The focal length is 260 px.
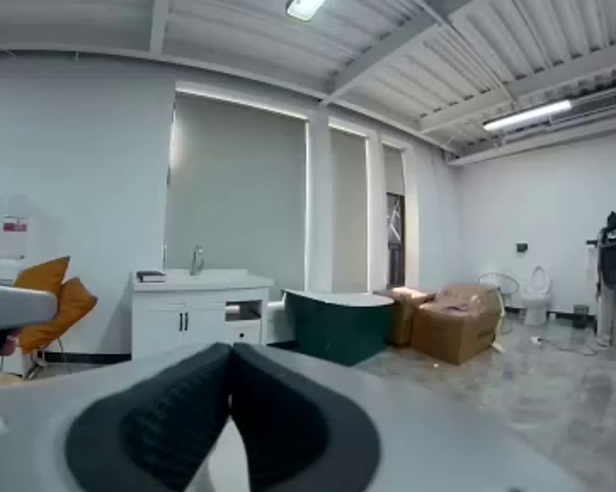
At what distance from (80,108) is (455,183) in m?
5.321

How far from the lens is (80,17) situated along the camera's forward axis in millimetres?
1024

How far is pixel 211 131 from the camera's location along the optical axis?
2127mm

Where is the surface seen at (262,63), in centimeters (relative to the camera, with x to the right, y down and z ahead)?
(-34.2, -173.4, 210.0)

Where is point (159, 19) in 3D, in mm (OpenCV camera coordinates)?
(-941, -1606, 1202)

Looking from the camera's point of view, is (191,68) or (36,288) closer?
(36,288)

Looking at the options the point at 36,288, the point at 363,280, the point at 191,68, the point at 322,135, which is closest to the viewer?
the point at 36,288

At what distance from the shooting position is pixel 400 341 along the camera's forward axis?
2.633m

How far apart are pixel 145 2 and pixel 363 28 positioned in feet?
5.756

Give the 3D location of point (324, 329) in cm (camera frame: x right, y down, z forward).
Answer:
(14.1, 65.3, 205.8)

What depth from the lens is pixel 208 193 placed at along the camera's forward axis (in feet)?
6.998

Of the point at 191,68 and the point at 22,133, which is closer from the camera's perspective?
the point at 22,133

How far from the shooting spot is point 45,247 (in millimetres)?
1282

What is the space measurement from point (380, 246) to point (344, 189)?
0.833m

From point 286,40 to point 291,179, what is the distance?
1.349 metres

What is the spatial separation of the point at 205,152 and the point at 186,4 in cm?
125.6

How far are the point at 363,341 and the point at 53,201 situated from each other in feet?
9.145

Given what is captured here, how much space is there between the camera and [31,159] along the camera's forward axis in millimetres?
1161

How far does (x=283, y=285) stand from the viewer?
2.637m

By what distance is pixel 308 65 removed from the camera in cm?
226.7

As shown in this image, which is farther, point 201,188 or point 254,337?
point 201,188

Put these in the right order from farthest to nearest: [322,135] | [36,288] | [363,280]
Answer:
[363,280], [322,135], [36,288]

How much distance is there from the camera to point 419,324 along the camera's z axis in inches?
102.34
